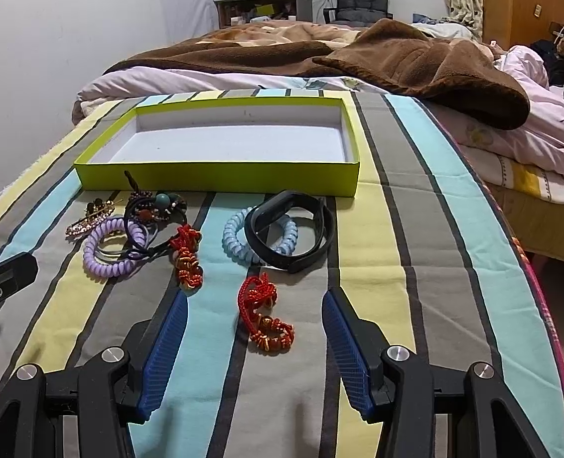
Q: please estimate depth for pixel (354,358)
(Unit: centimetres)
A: 8.2
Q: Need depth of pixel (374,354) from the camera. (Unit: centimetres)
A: 8.0
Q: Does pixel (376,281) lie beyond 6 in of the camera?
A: Yes.
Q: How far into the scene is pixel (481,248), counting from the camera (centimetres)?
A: 20.4
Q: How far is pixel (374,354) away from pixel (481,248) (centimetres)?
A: 18.1
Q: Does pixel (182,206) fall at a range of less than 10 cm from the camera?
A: No.
